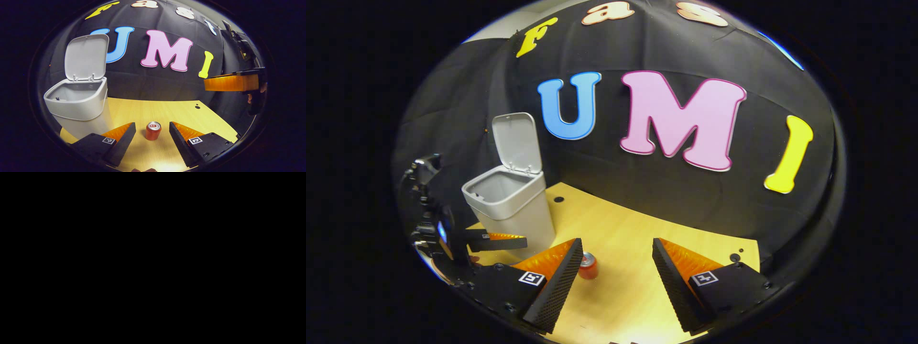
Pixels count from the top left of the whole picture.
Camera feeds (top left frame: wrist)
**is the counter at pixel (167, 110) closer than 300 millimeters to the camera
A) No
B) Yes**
A

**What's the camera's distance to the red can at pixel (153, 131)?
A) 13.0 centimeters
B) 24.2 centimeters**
B

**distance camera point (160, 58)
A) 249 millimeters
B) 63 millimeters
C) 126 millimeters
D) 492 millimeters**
D

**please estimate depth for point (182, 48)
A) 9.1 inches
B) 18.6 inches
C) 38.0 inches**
B

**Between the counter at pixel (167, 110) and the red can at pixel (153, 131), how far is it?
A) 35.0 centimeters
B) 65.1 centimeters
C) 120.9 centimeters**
A

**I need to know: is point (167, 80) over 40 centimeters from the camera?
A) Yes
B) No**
A

